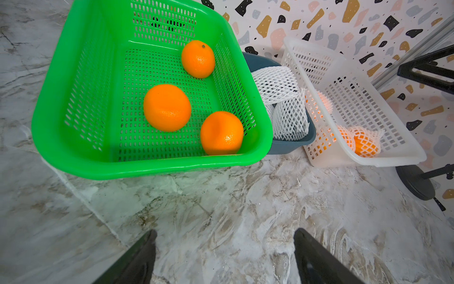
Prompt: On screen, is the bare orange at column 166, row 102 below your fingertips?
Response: no

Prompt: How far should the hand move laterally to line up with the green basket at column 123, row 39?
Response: left 21.4 cm

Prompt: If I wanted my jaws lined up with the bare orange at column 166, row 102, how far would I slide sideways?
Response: left 8.6 cm

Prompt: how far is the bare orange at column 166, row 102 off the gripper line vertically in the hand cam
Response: up 3.8 cm

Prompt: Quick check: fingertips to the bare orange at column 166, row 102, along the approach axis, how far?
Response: 17.7 cm

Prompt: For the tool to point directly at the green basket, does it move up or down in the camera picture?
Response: up

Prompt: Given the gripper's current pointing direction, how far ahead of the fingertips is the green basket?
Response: 33.6 cm

